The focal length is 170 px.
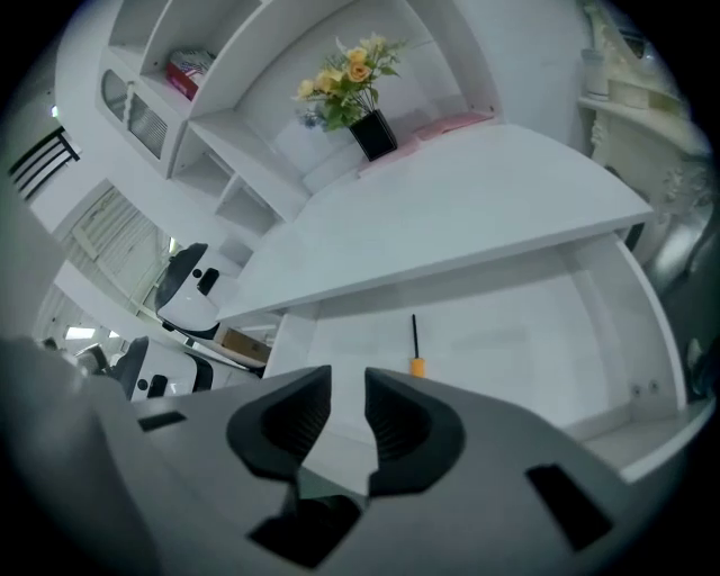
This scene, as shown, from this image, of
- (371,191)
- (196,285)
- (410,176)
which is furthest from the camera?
(196,285)

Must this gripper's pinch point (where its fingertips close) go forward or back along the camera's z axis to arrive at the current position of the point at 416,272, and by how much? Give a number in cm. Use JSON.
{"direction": "forward", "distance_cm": 6.2}

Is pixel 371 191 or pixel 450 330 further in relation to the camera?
pixel 371 191

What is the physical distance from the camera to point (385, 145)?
389 millimetres

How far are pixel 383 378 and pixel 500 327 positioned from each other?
0.693ft

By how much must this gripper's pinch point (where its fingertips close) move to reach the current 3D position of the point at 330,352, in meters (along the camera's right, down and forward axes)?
(-0.034, 0.081, 0.222)

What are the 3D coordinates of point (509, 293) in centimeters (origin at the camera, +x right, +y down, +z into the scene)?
(23.4, 1.0, 19.8)

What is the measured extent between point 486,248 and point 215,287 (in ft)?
3.849

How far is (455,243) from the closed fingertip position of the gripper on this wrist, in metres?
0.155

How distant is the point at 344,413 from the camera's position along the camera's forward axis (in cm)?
24.1

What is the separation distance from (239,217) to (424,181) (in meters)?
0.775

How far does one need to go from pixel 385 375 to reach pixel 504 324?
213 millimetres

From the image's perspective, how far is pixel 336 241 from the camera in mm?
296

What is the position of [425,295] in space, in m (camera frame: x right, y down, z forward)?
(0.129, 0.015, 0.278)

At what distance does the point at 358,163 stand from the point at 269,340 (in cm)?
74.2

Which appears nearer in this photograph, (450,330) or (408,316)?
(450,330)

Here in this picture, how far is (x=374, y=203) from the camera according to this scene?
30.2 centimetres

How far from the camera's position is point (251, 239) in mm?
714

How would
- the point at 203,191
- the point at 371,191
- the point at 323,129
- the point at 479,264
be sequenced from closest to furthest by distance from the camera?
the point at 479,264, the point at 371,191, the point at 323,129, the point at 203,191

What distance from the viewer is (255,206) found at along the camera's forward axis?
752 millimetres

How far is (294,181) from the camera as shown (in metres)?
0.628

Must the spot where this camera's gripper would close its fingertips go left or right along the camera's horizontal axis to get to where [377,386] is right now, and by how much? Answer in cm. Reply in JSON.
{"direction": "right", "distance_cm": 2.2}

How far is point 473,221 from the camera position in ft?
0.504

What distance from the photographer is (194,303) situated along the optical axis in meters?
0.738

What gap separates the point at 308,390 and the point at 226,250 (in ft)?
4.673

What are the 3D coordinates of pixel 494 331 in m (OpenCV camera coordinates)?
(0.196, 0.061, 0.188)

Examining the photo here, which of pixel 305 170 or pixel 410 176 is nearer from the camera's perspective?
pixel 410 176
